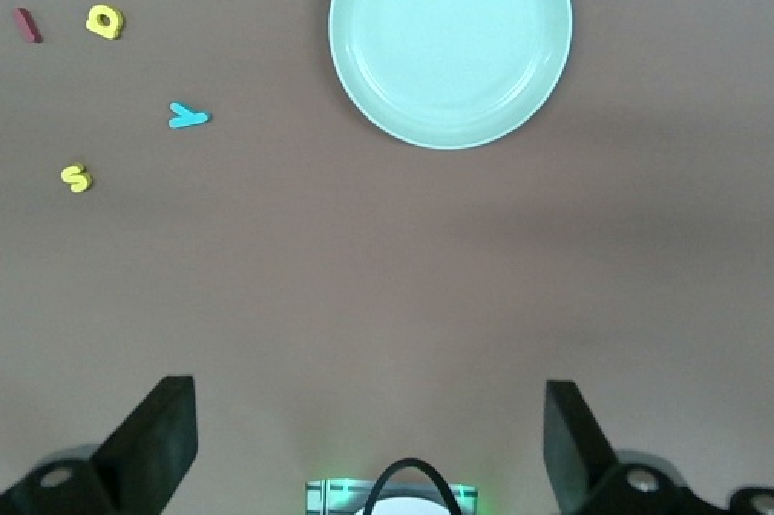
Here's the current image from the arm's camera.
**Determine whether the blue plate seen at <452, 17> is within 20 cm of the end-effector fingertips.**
No.

